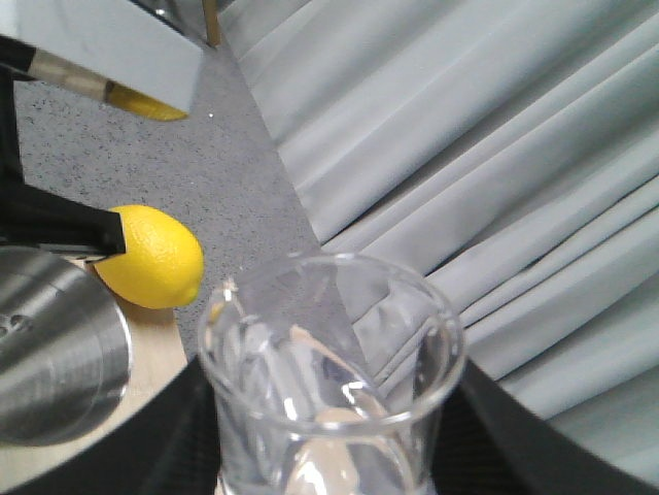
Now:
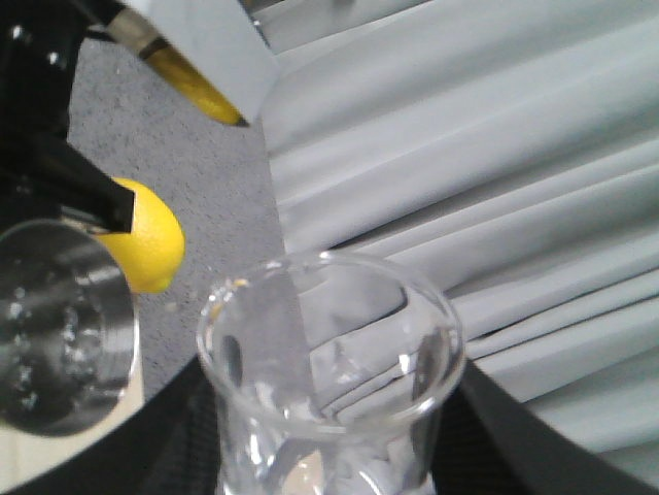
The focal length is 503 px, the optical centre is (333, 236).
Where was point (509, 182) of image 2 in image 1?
[518, 101]
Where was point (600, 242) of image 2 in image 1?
[629, 137]
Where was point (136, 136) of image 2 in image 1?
[137, 162]
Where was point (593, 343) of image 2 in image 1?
[644, 242]
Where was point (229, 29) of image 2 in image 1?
[120, 25]
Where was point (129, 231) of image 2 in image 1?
[124, 251]
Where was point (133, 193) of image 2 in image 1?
[118, 214]
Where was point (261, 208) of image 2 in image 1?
[279, 198]
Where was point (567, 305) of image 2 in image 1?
[608, 210]
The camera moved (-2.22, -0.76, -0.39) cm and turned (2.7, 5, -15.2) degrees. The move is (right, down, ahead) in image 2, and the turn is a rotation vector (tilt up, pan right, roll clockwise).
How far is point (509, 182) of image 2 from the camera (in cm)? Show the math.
Same point in image 1: (518, 101)
Lens distortion: small
With the camera's turn undone = (518, 101) rotated by (-2.7, -5, 15.2) degrees = (493, 175)
Shift in x = 493 - 509 = -16 px
Pixels from centre = 493 - 333 = 160 px
Depth = (focal length * move right - pixels from centre * move ahead) / shift = (503 * (-2.22) - 160 * (-0.39)) / (-16) = (-1116.66 - (-62.4)) / (-16) = -1054.26 / (-16) = 65.9 cm
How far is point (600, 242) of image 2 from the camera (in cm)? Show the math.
Same point in image 1: (629, 137)
Lens distortion: small
With the camera's turn undone = (629, 137) rotated by (-2.7, -5, 15.2) degrees = (583, 236)
Shift in x = 583 - 600 = -17 px
Pixels from centre = 583 - 333 = 250 px
Depth = (focal length * move right - pixels from centre * move ahead) / shift = (503 * (-2.22) - 250 * (-0.39)) / (-17) = (-1116.66 - (-97.5)) / (-17) = -1019.16 / (-17) = 60.0 cm
